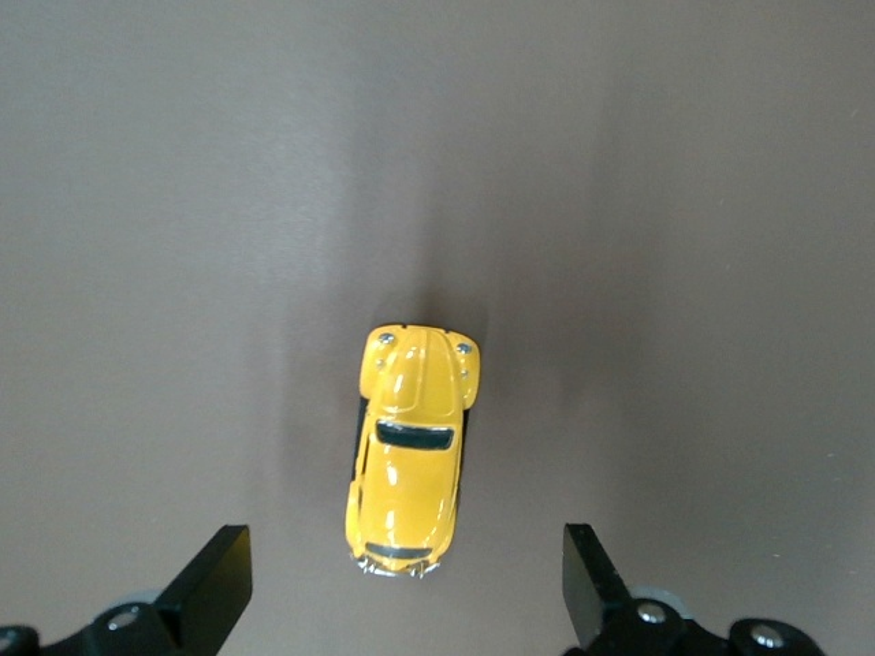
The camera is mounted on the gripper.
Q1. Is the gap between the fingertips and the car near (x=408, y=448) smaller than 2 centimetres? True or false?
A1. false

